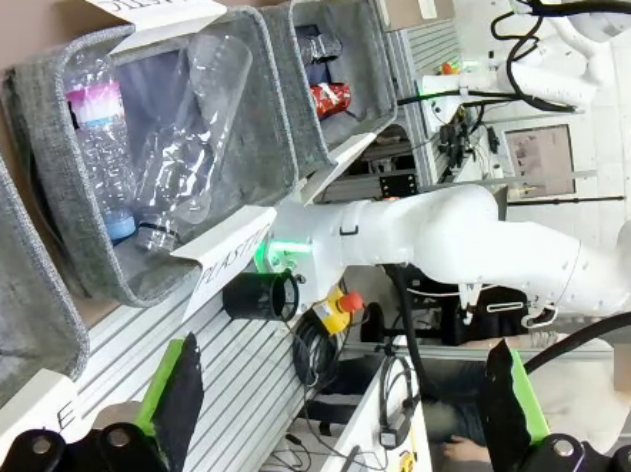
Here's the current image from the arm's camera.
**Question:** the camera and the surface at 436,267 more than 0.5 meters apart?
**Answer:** Yes

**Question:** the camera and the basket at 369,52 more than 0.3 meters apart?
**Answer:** Yes

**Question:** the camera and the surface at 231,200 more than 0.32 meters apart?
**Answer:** Yes

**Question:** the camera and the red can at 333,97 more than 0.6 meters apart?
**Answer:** Yes

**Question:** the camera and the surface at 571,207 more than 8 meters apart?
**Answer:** No

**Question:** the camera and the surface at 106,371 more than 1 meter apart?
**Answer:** No

